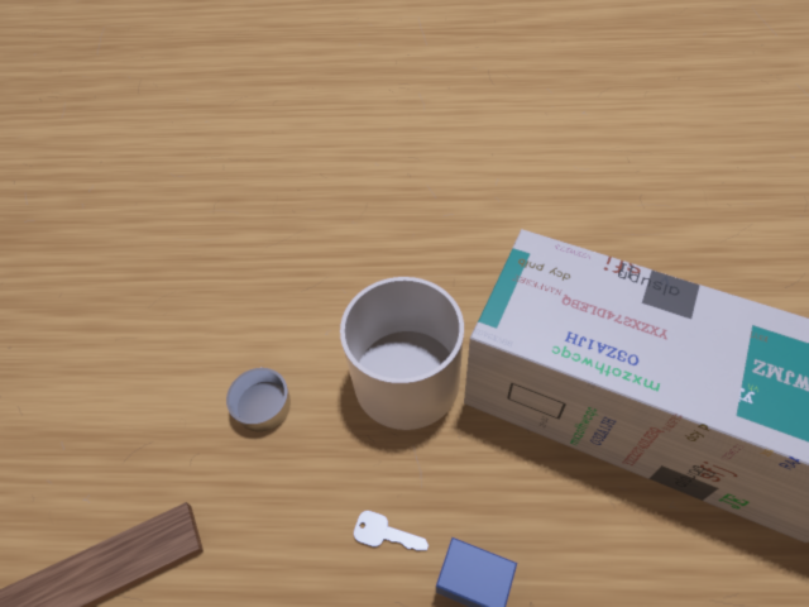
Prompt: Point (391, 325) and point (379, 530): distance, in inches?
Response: 5.3

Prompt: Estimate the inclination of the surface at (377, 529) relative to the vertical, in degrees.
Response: 90

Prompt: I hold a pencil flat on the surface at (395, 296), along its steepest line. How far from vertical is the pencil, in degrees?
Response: 0

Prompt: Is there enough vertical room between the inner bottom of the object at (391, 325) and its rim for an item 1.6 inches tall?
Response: yes

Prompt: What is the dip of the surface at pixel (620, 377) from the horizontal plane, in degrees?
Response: 0

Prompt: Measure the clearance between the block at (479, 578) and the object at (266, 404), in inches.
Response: 5.3

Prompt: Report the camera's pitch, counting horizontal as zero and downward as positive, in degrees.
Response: 56

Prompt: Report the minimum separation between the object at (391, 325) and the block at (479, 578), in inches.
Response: 3.0

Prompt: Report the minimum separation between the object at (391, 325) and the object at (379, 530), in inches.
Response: 2.2

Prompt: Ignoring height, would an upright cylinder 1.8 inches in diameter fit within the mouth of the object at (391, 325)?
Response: yes

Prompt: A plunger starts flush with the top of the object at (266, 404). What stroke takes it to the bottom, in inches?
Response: 0.6

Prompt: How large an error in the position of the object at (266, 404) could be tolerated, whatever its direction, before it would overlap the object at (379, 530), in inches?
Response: 3.3

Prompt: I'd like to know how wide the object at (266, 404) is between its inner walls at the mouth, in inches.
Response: 1.4

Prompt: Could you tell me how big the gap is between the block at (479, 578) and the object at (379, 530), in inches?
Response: 0.5

